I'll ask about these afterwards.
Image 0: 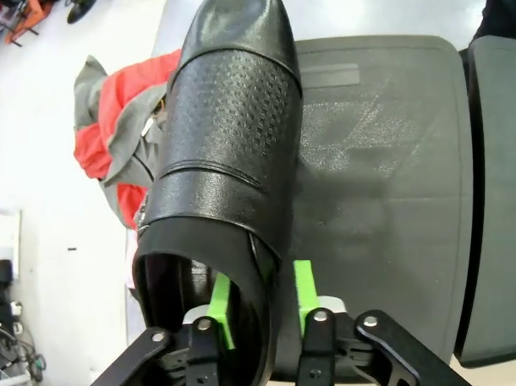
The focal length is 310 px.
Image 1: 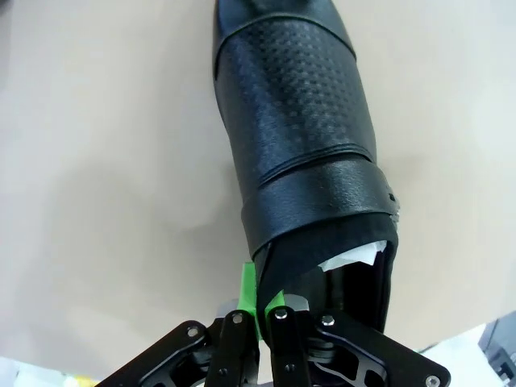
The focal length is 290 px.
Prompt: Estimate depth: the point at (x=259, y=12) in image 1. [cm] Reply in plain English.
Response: The point at (x=259, y=12) in image 1 sits about 12.4 centimeters away.

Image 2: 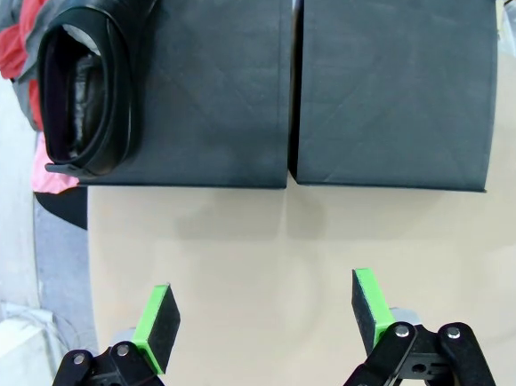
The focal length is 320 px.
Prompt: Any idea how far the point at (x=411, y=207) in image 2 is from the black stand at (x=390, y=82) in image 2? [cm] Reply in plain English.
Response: The distance is about 16.0 centimeters.

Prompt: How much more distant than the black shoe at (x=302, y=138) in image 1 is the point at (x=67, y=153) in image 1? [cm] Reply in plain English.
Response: 6.6 centimeters.

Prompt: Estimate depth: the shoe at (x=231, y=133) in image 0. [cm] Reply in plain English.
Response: It's 14.3 centimeters away.

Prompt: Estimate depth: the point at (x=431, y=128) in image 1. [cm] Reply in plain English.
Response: Around 19.7 centimeters.

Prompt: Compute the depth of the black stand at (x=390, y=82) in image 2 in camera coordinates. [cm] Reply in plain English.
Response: Maybe 27.0 centimeters.

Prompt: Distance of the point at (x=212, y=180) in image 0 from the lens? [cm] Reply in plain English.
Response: Approximately 13.2 centimeters.

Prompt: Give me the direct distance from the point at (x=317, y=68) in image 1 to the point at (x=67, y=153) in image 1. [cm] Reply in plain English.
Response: It comes to 17.8 centimeters.

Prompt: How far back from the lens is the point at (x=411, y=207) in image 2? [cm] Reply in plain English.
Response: 35.7 centimeters or so.

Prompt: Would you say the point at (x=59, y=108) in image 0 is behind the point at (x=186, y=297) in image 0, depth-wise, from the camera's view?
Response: Yes.

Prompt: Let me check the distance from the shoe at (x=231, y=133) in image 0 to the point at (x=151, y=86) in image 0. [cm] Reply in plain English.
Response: Looks like 37.7 centimeters.

